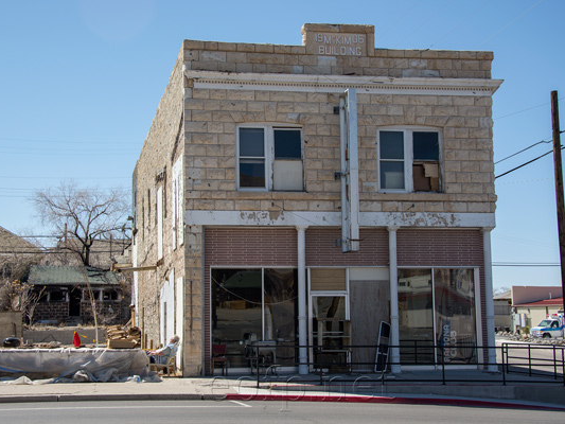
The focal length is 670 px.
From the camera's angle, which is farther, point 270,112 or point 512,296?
point 512,296

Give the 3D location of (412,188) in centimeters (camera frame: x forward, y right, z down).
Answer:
(1831, 353, -65)

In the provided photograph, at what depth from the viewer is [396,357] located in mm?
17573

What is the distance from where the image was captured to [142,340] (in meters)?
29.2

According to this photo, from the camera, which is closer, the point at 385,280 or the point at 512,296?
the point at 385,280

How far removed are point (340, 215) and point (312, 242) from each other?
1.03m

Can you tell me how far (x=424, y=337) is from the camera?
18005mm

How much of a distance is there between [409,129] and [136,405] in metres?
10.4

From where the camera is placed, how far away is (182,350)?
16.9m

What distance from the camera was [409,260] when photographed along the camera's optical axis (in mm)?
18157

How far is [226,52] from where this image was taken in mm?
17747

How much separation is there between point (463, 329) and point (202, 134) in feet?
28.6

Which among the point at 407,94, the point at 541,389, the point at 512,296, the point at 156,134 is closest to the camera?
the point at 541,389

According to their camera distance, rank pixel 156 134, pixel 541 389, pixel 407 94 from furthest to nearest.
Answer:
pixel 156 134
pixel 407 94
pixel 541 389

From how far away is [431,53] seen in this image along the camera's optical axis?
734 inches

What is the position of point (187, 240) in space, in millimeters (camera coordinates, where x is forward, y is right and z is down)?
(16969, -2408, 709)

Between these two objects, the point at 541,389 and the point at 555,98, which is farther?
the point at 555,98

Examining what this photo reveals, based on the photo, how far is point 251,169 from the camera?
17.8 metres

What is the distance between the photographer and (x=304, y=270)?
1745 centimetres

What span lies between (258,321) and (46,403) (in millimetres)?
5910

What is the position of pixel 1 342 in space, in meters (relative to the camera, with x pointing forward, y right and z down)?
(29.56, -12.39, 5.78)

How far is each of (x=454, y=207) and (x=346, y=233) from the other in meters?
3.22

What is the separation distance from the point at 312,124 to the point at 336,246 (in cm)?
329
